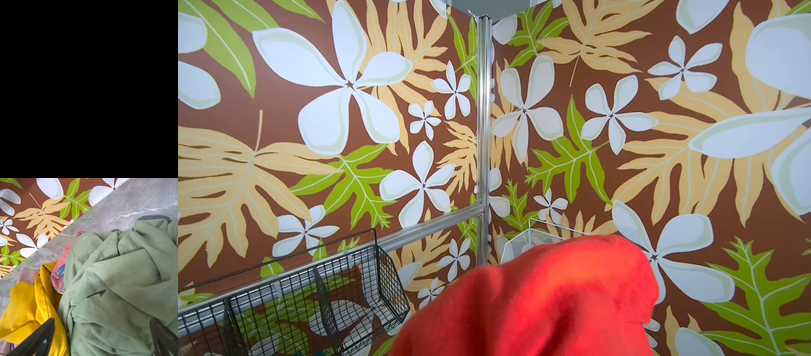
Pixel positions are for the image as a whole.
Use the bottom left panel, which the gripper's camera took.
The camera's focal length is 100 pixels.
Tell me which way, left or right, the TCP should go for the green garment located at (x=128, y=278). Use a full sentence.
The green garment located at (x=128, y=278) lies to the gripper's right.
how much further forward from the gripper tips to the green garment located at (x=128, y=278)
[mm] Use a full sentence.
Measured along the approach axis, the fingertips are short of the green garment located at (x=128, y=278) by 47 mm.
